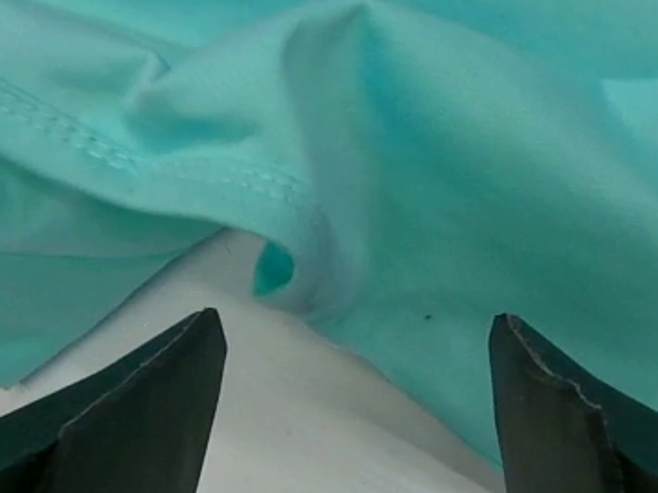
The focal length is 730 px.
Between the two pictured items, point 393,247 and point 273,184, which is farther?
point 393,247

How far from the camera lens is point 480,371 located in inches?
8.29

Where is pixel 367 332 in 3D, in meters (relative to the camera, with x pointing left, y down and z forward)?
(-0.012, 0.026, 0.223)

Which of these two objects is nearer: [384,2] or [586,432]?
[586,432]

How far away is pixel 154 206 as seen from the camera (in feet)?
0.475

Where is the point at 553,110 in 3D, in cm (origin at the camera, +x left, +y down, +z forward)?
(-5.1, -3.1, 16.2)

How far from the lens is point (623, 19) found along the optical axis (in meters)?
0.174

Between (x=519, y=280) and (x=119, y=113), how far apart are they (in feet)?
0.350

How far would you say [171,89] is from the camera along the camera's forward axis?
5.87 inches

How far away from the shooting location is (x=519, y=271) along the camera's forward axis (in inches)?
7.35

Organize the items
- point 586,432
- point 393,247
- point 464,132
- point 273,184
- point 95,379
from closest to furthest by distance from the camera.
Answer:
point 586,432
point 95,379
point 273,184
point 464,132
point 393,247

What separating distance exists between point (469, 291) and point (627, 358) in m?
0.046

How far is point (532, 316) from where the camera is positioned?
0.195 m

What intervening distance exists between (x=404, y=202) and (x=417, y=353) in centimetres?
5.5

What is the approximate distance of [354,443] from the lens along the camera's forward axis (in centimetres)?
24.4

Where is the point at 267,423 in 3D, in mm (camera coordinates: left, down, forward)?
(21, 63, 259)

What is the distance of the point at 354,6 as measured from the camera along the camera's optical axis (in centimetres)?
15.8

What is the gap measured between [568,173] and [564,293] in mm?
38

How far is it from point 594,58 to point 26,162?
0.441 ft

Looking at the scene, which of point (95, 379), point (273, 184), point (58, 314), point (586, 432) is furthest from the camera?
point (58, 314)

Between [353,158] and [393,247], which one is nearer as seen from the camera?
[353,158]

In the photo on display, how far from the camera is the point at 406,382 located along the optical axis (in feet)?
0.737

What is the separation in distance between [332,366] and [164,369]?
5.75 inches
